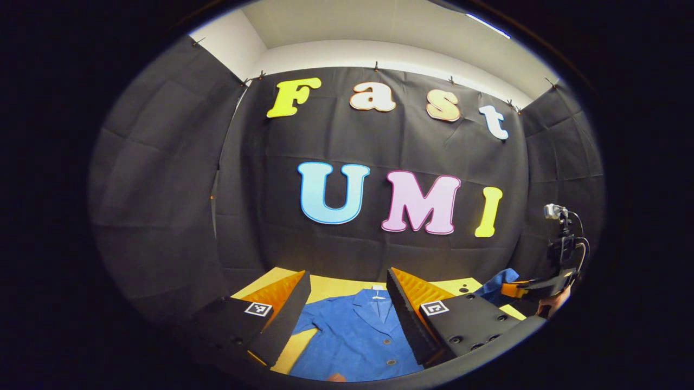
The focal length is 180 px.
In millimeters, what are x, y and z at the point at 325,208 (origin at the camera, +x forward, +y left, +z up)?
(790, 97, -54)

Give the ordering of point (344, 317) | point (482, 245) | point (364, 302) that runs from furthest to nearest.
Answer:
point (482, 245), point (364, 302), point (344, 317)

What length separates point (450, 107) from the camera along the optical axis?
2.400ft

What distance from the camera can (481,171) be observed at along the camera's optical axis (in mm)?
706

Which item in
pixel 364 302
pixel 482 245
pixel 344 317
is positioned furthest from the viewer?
pixel 482 245

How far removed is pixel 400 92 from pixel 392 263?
105.3cm

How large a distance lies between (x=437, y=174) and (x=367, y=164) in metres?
0.342

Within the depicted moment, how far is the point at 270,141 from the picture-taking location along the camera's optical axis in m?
0.822

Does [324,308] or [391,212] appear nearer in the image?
[324,308]

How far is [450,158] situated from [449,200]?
9.12 inches

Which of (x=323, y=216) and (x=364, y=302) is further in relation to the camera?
(x=323, y=216)

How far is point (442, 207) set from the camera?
0.728 meters

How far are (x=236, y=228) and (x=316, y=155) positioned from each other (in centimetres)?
63.5

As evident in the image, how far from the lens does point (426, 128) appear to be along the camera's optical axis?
0.750m

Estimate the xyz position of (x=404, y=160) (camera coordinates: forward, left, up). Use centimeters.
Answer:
(75.7, -27.0, 20.3)

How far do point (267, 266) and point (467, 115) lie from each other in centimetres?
154.4

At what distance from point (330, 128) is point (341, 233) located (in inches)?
23.12

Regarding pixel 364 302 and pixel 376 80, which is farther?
pixel 376 80

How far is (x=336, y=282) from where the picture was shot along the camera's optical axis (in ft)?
2.526

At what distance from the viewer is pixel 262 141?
82.8 cm

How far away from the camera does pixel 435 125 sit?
2.443 ft

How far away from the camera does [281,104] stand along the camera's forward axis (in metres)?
0.826

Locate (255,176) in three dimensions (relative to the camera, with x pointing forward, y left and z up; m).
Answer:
(0.836, 0.490, 0.132)
